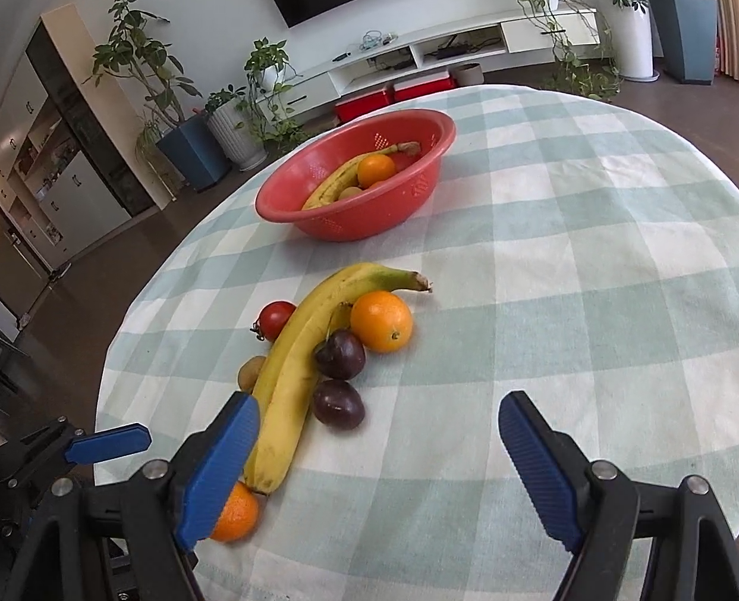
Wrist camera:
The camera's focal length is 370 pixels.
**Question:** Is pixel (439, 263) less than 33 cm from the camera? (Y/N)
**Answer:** Y.

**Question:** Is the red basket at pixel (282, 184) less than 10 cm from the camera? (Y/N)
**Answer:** N.

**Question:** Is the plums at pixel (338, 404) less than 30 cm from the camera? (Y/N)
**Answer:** Y.

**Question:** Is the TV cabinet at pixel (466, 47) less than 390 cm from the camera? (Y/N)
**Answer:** Y.

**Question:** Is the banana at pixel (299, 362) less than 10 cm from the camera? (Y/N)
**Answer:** N.

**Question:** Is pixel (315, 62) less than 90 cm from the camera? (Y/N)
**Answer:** N.

